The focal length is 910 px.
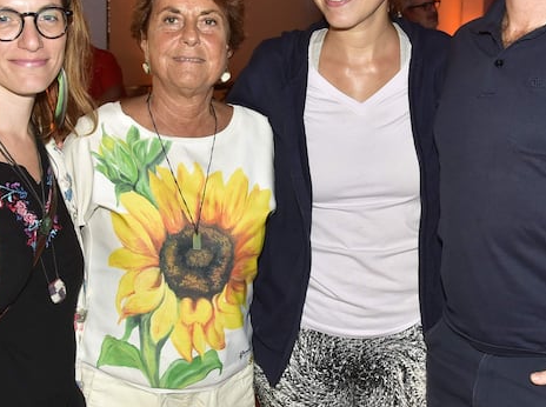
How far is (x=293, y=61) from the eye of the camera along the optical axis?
7.56ft

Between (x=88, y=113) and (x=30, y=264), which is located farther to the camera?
(x=88, y=113)

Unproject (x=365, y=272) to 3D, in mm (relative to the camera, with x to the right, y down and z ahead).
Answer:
(222, 165, 2195)

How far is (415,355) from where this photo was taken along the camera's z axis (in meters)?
2.22

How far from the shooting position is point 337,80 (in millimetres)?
2259

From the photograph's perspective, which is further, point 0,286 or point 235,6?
point 235,6

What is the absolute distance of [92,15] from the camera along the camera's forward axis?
6.23 meters

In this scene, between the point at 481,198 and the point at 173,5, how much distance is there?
2.79 feet

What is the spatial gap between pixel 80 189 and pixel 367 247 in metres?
0.69

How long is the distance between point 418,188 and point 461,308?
0.34m

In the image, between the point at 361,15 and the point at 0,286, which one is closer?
the point at 0,286

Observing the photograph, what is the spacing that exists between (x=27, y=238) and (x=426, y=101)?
100cm

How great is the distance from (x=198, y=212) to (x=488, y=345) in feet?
2.35

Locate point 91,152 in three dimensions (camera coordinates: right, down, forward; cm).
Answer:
(-41, -12, 209)

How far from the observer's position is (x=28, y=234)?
1723mm

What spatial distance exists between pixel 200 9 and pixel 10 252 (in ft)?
2.55

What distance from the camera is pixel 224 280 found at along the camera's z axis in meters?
2.15

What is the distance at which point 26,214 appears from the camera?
1730 mm

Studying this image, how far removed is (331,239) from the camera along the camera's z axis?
7.25ft

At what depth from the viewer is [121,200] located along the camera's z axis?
2086mm

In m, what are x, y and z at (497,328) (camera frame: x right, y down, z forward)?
(0.46, 0.26, 1.89)
